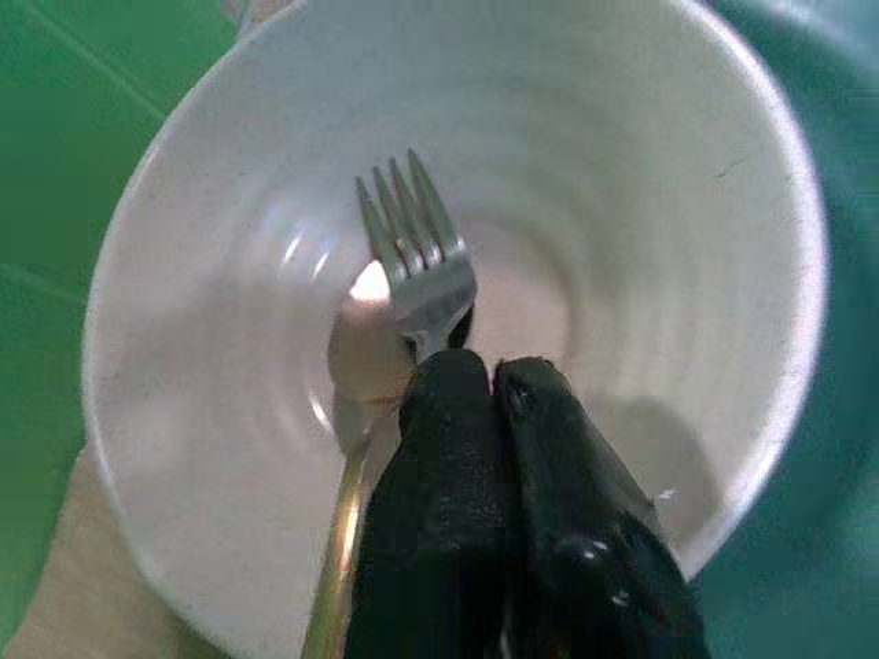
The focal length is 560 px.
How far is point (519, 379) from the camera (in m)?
0.08
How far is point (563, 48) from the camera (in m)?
0.13
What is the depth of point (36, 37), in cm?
18.9
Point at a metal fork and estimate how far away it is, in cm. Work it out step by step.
Position in the image: (416, 243)
Endpoints: (390, 159), (448, 341)
Size in the image = sqrt((448 - 390)**2 + (341 - 159)**2) = 191 px
True size ~ 5.8 cm
Distance = focal length * true size / size in the image = 560 * 5.8 / 191 = 17.0 cm
